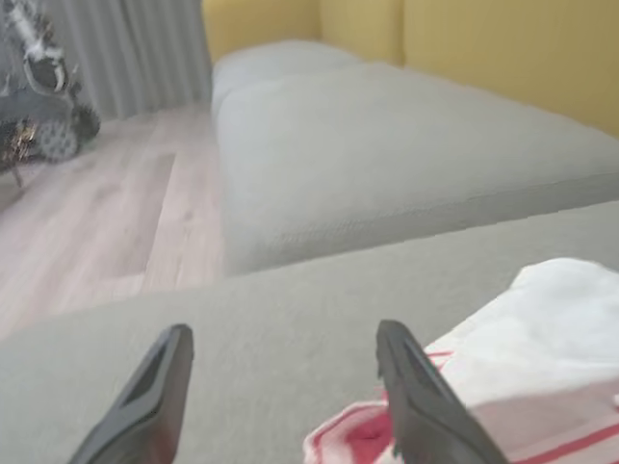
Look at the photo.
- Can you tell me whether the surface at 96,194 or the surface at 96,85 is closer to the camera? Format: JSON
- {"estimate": "surface at 96,194"}
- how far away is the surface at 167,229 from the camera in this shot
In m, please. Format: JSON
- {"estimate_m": 1.47}
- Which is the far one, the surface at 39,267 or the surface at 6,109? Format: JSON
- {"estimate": "surface at 6,109"}
